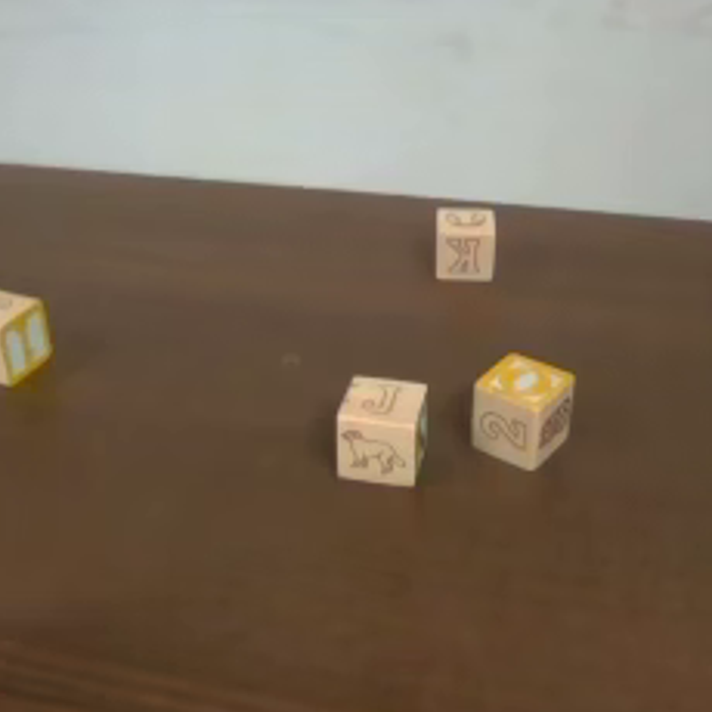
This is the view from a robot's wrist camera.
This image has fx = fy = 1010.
- Quick one: the plain block at pixel (379, 431) narrower than 2 inches? True or false?
- true
- The yellow cube at pixel (524, 407) is the target. Which way does the plain block at pixel (379, 431) have to move in the image to reach it, right or left?
- right
- Check this for me: is the yellow cube at pixel (524, 407) narrower than 0.7 inches? True or false?
- false
